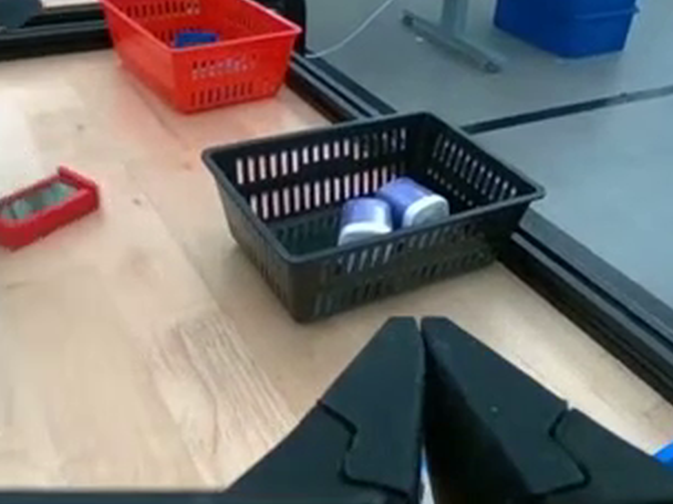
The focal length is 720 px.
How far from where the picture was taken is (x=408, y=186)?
413mm

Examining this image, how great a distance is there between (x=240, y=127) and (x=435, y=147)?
0.159 m

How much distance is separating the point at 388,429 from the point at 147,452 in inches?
9.67

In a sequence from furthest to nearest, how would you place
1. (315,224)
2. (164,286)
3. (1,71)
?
(1,71), (315,224), (164,286)

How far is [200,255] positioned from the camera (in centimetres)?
40.0

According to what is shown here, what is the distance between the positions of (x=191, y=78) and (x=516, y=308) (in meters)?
0.287

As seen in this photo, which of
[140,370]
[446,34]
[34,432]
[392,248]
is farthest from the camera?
[446,34]

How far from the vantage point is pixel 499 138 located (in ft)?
7.338

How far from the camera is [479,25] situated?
3.074 m

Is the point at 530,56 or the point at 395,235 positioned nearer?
the point at 395,235

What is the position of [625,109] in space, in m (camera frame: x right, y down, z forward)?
(1.013, -0.502, 2.473)

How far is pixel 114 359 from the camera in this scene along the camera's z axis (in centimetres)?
33.2

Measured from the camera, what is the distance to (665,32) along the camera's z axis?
10.501 feet

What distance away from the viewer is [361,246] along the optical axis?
1.110 feet

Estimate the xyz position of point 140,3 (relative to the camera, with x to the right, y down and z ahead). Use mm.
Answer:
(-166, -211, 601)

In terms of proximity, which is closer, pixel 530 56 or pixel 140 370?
pixel 140 370

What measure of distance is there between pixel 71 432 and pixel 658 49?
3230mm

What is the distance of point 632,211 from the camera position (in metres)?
1.924

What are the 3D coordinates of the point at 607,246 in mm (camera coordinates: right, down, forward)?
(681, -15, 1790)

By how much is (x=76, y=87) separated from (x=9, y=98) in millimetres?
50

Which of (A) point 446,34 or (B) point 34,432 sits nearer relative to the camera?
(B) point 34,432

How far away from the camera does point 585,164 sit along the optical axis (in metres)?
2.135

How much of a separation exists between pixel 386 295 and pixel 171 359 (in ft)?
0.371
